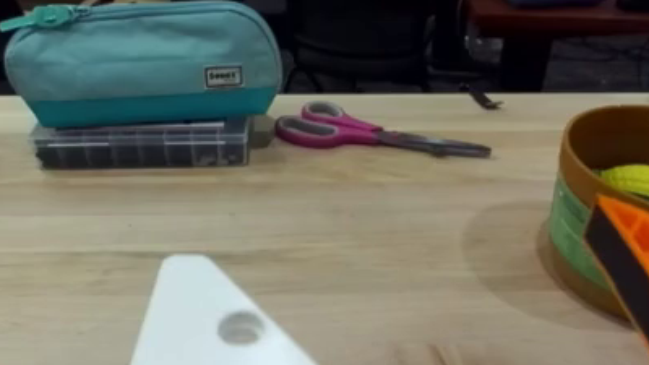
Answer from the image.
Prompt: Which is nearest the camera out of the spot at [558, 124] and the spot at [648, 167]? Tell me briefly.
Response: It's the spot at [648, 167].

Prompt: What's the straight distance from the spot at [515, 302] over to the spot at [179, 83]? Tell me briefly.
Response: approx 33.3 cm

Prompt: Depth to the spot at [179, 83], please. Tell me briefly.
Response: Roughly 52.5 cm from the viewpoint.

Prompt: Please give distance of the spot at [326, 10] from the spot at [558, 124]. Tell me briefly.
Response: Straight line: 128.8 cm.

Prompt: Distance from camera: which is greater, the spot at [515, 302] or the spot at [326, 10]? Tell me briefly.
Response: My answer is the spot at [326, 10].

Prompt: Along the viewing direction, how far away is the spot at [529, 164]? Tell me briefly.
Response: It's about 55.4 cm away.

